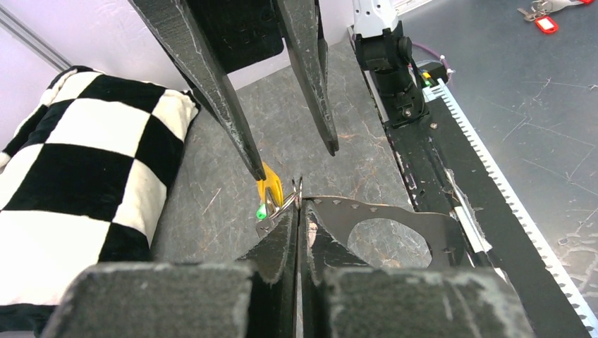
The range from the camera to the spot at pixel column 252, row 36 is 16.7 cm.
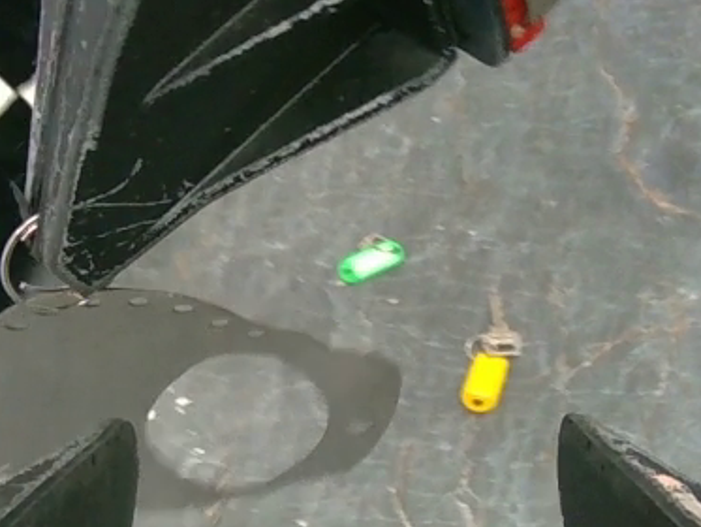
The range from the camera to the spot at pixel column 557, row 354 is 50.7 cm.
